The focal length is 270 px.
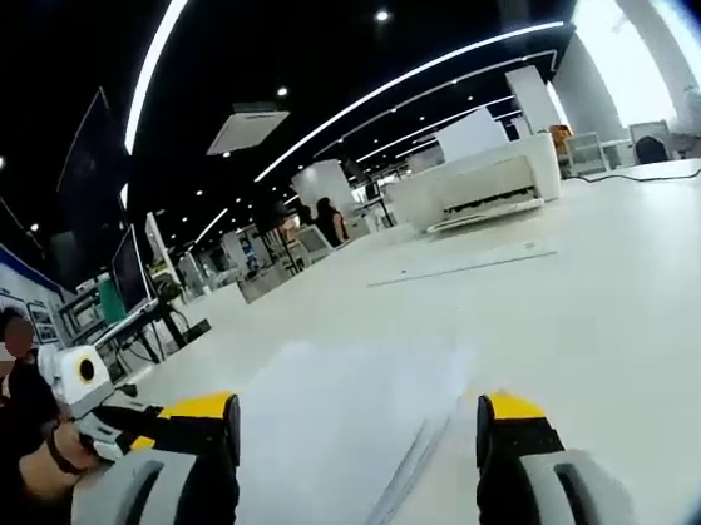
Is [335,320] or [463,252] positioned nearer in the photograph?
[335,320]

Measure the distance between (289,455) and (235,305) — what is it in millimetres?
2070

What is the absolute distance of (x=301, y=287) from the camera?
65.3 centimetres

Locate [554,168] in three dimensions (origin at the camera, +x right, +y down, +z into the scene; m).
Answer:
(0.423, -0.207, 0.405)

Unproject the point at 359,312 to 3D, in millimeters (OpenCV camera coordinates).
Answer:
(11, 64, 334)

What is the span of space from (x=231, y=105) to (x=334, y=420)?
337.1 centimetres

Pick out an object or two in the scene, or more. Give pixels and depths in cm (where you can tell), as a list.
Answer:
- paper (344, 401): 17.2 cm
- table (657, 301)

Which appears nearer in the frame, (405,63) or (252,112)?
(252,112)

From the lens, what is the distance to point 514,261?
0.892 feet

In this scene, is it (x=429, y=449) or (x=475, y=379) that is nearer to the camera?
(x=429, y=449)

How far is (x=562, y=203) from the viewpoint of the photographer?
398 millimetres

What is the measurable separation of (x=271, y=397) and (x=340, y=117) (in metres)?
4.72

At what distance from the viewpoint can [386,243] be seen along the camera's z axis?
0.76m

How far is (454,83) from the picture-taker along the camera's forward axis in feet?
13.36

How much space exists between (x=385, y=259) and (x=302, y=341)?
29.6 centimetres

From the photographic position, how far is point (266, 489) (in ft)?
0.35

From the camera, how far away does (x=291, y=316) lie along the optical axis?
1.463ft

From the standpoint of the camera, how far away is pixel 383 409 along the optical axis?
0.15 meters
